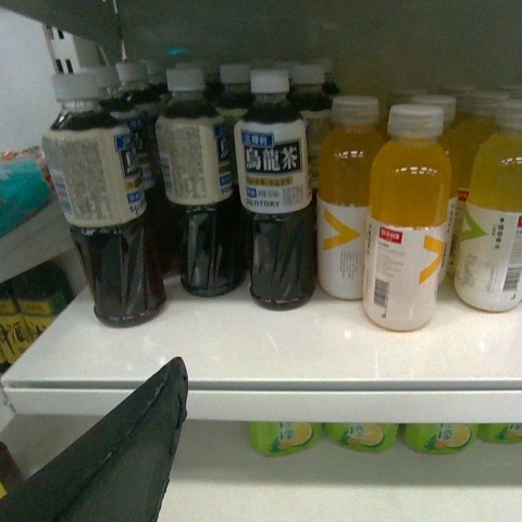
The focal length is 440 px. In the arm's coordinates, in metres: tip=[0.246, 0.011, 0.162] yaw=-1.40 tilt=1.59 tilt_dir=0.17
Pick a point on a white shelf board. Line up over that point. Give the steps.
White shelf board: pixel (314, 361)
Where the gripper would land: below the picture
Gap right in the picture ≈ -0.019 m
Gap up in the picture ≈ 0.201 m
Picture right, in the arm's axes = (cos(yaw), sin(yaw)) = (cos(-1.40), sin(-1.40)) = (0.170, -0.985)
Picture up, in the arm's axes = (-sin(yaw), cos(yaw)) = (0.985, 0.170)
Move = gap right * picture right + gap up * picture up = -0.019 * (0.170, -0.985) + 0.201 * (0.985, 0.170) = (0.195, 0.053) m
Goal = tip + move = (0.246, 0.011) + (0.195, 0.053) = (0.441, 0.064) m
Distance to move = sqrt(0.195^2 + 0.053^2) = 0.202 m
Lined up before the move (within 0.02 m)? 0.202 >= 0.02, so no
